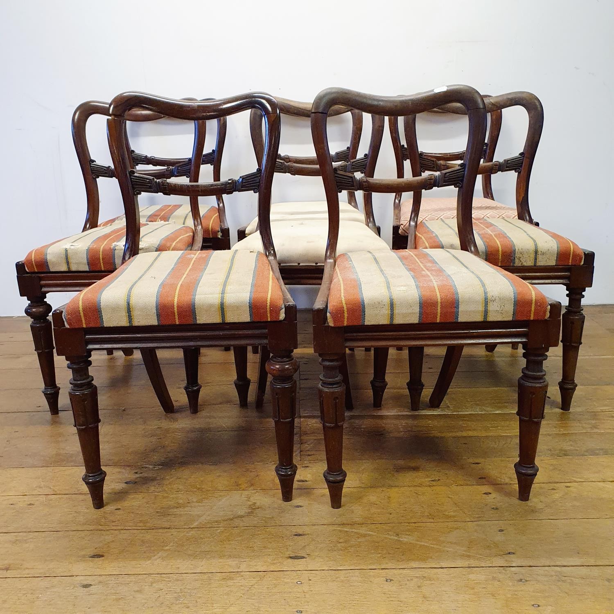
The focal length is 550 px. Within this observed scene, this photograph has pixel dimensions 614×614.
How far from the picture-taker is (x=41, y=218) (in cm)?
271

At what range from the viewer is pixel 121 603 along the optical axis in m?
0.97

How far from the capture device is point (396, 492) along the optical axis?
129 centimetres

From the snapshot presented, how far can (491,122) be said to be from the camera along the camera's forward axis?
2.33 m

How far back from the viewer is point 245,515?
121cm

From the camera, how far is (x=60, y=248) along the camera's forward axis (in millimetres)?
1639

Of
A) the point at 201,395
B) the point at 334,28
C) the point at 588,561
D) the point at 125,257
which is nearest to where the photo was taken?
the point at 588,561

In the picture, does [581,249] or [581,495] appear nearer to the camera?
[581,495]

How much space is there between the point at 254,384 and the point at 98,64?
1.69 m

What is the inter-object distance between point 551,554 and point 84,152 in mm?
1954

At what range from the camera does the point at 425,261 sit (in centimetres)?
128

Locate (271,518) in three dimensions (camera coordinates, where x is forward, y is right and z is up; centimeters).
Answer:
(120, -8, -46)

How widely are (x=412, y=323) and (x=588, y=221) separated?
1989mm

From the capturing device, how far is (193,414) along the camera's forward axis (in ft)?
5.65

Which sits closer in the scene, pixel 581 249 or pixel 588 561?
pixel 588 561

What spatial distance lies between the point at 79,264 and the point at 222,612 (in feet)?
3.62

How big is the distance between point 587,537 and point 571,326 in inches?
27.9

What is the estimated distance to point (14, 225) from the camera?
2.72m

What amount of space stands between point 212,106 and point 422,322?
0.77 metres

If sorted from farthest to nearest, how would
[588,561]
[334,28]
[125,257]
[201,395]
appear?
1. [334,28]
2. [201,395]
3. [125,257]
4. [588,561]

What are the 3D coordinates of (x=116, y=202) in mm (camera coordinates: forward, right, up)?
(2691, -939, 514)

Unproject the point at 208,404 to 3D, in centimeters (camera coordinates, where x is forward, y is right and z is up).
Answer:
(180, -32, -32)

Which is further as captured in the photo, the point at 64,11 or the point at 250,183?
the point at 64,11
